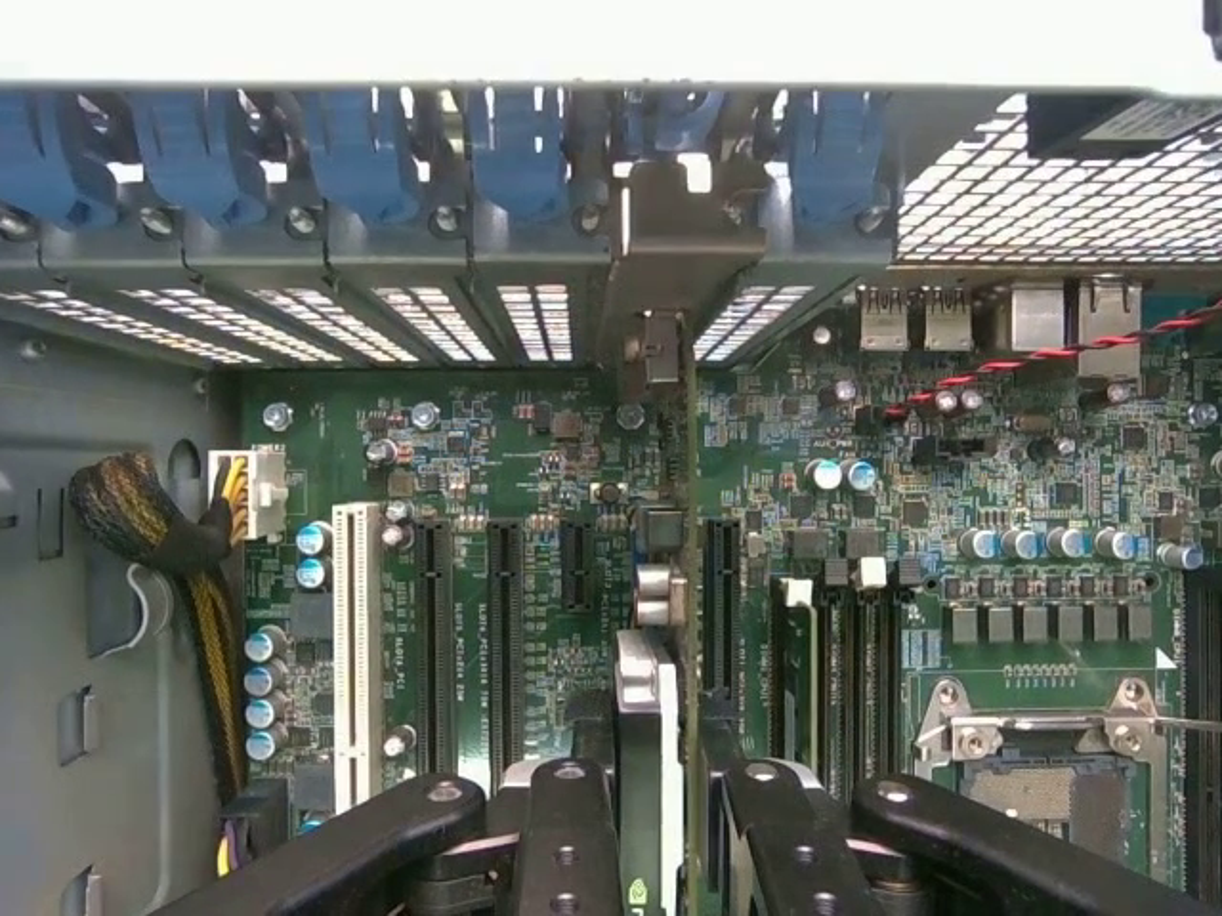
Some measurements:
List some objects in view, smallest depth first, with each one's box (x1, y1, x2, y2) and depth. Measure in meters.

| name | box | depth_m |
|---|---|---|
| blue plastic clip | [126, 90, 267, 229] | 0.091 |
| blue plastic clip | [296, 88, 420, 225] | 0.092 |
| blue plastic clip | [0, 92, 118, 231] | 0.092 |
| blue plastic clip | [466, 88, 565, 221] | 0.094 |
| blue plastic clip | [781, 90, 884, 227] | 0.094 |
| black power cable bundle | [69, 452, 248, 805] | 0.143 |
| white PCI slot | [332, 502, 384, 815] | 0.200 |
| silver cylindrical capacitor | [242, 658, 288, 697] | 0.204 |
| silver cylindrical capacitor | [244, 691, 286, 729] | 0.204 |
| silver cylindrical capacitor | [244, 723, 288, 761] | 0.204 |
| silver cylindrical capacitor | [244, 624, 288, 662] | 0.204 |
| black PCIe slot | [414, 519, 456, 773] | 0.210 |
| black PCIe slot | [559, 521, 596, 611] | 0.210 |
| black PCIe slot | [701, 519, 741, 697] | 0.211 |
| black PCIe slot | [487, 521, 525, 788] | 0.211 |
| silver cylindrical capacitor | [1046, 527, 1086, 559] | 0.214 |
| silver cylindrical capacitor | [1001, 529, 1039, 561] | 0.215 |
| silver cylindrical capacitor | [959, 529, 997, 561] | 0.215 |
| silver cylindrical capacitor | [1094, 527, 1136, 561] | 0.216 |
| silver cylindrical capacitor | [1157, 542, 1205, 571] | 0.218 |

